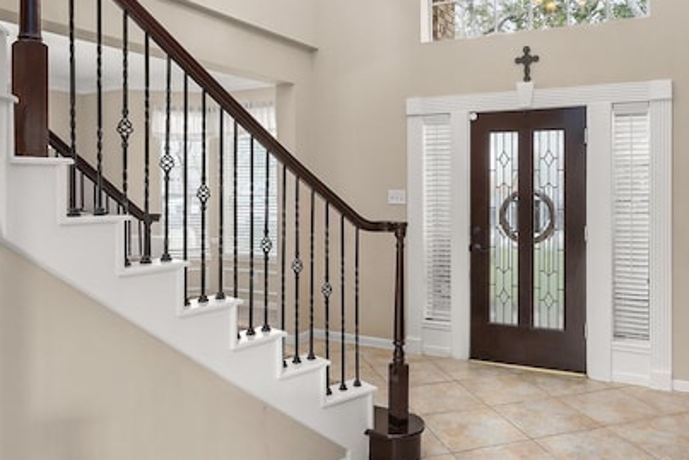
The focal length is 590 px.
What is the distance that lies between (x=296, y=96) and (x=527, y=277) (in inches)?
99.4

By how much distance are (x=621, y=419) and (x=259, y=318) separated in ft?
11.6

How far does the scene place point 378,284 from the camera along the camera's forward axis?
5284 mm

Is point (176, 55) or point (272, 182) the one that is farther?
point (272, 182)

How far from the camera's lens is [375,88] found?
5.12m

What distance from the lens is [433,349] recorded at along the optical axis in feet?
16.4

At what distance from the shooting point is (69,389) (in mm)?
2179

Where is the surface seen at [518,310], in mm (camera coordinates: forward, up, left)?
(4564, -622, -1364)

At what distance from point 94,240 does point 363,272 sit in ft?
11.1

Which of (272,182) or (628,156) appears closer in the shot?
(628,156)

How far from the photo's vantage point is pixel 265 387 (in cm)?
268

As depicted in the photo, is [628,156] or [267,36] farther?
[267,36]

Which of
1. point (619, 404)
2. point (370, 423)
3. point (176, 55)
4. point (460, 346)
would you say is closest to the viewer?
point (176, 55)

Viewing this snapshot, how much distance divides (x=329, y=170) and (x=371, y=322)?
141cm

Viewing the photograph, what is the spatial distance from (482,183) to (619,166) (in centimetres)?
105

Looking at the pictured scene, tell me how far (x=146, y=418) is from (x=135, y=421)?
38 millimetres

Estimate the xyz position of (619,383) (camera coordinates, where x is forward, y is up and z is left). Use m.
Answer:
(4.15, -1.10, -1.97)

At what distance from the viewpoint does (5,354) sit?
2032mm

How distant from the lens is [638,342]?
13.5 feet

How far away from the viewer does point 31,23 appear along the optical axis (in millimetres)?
2138

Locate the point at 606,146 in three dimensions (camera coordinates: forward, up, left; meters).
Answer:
(4.11, 0.61, -1.91)

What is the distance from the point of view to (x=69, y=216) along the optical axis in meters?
2.15

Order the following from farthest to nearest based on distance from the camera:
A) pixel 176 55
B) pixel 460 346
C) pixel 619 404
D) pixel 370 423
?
1. pixel 460 346
2. pixel 619 404
3. pixel 370 423
4. pixel 176 55
